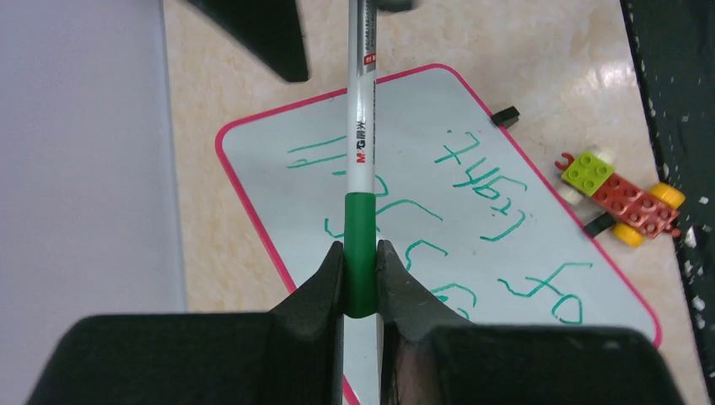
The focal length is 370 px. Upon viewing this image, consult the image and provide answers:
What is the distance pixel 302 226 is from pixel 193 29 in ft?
1.907

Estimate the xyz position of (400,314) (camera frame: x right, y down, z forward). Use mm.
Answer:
(8, 24, 77)

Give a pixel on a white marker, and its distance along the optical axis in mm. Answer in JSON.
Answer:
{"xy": [361, 126], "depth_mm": 127}

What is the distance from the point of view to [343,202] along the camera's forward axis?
30.3 cm

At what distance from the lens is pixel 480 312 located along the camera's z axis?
28.9cm

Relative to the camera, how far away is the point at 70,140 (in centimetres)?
55.9

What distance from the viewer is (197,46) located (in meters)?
0.665

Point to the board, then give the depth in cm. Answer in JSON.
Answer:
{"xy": [278, 195], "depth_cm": 29.2}

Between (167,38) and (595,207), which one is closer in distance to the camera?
(595,207)

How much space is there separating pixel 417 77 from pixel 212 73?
0.423m

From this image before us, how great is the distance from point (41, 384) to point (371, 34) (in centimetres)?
12.8

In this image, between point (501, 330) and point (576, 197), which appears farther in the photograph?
point (576, 197)

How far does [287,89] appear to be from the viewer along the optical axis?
564mm

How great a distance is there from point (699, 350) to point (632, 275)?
0.081 m

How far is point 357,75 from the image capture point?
0.129 meters

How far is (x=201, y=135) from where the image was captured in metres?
0.652

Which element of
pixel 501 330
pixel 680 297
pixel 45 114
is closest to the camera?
pixel 501 330

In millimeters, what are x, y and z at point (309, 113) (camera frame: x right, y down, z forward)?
(-49, -82, 337)

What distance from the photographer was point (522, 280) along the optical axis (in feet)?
1.025
